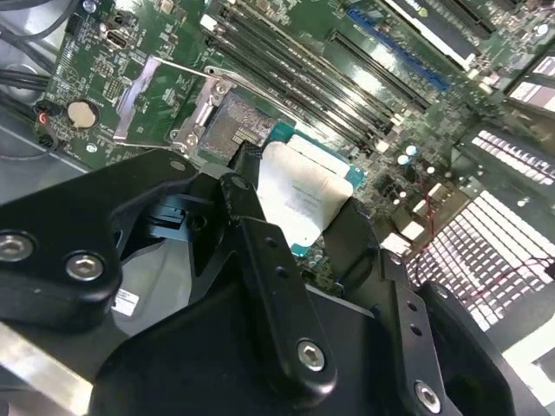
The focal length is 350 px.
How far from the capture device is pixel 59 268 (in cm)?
6.0

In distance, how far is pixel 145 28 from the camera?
0.768 feet

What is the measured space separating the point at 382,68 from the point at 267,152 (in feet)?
0.501

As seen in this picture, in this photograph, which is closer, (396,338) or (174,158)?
(396,338)

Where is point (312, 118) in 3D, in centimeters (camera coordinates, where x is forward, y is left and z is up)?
(26.4, -2.8, 6.7)

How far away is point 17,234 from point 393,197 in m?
0.274

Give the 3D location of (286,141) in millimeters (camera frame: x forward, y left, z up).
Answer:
(142, -4, 26)

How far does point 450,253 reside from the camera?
0.250 meters

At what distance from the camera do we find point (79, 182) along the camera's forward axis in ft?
0.268

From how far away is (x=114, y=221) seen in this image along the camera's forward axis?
80 millimetres

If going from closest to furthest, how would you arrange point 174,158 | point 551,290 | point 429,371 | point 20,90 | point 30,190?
point 429,371 < point 174,158 < point 551,290 < point 30,190 < point 20,90

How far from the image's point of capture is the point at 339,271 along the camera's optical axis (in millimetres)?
139

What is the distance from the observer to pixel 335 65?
0.246 m

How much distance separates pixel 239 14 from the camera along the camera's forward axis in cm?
22.7

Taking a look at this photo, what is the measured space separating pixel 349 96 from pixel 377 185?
80 millimetres

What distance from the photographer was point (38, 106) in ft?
0.798

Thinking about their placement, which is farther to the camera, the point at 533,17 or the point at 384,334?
the point at 533,17

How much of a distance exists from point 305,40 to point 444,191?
0.527 feet

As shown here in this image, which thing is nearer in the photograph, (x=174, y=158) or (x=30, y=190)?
(x=174, y=158)

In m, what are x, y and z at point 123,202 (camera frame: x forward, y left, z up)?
(0.083, 0.037, 0.001)

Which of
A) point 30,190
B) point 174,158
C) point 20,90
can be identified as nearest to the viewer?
point 174,158

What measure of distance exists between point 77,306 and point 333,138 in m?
0.239

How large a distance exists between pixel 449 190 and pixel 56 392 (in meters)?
0.289
